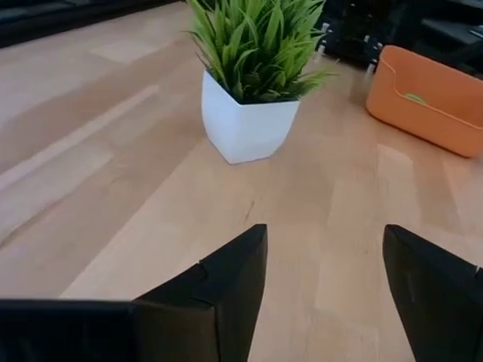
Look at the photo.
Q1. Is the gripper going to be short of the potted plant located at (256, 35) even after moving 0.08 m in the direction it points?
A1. Yes.

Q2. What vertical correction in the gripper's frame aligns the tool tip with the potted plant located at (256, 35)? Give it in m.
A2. 0.077 m up.

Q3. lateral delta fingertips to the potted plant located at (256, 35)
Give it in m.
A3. 0.034 m left.

